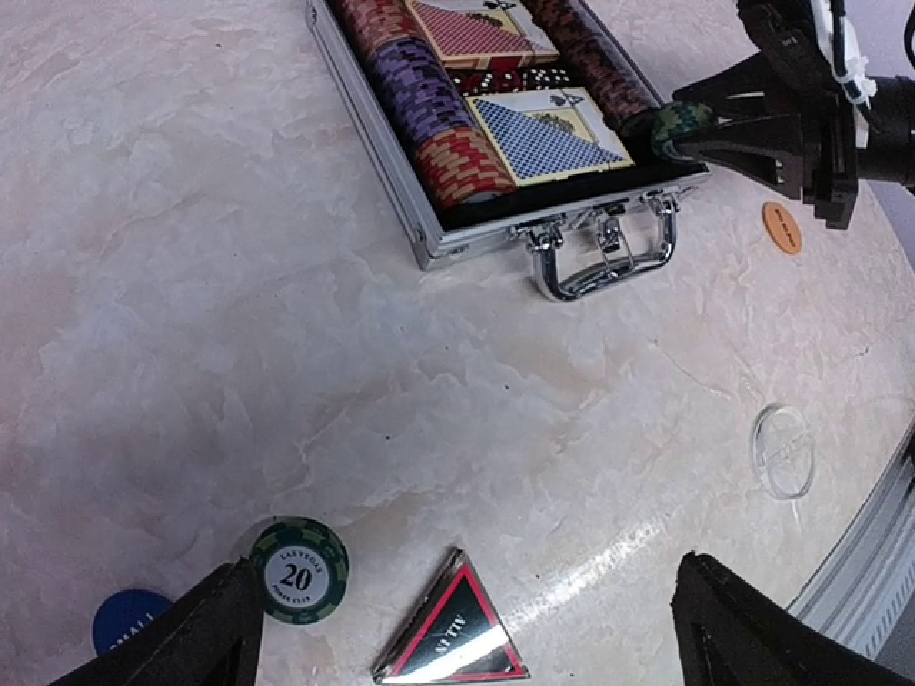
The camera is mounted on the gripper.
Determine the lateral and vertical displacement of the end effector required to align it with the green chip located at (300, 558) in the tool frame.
Aligning the claw with the green chip located at (300, 558) in gripper coordinates takes 6.3 centimeters to the left and 6.8 centimeters down.
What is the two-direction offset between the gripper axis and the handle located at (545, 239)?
The alignment correction needed for the handle located at (545, 239) in the end effector's frame is 4.1 centimeters to the right and 2.7 centimeters up.
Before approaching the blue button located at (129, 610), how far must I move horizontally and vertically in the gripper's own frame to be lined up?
You'd move 13.6 centimeters to the left and 8.0 centimeters down.
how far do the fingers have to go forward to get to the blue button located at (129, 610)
Estimated 3.1 centimeters.
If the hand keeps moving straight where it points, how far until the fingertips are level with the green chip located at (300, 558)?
Something like 6.3 centimeters.
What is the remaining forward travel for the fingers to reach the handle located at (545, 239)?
About 17.5 centimeters along the axis.
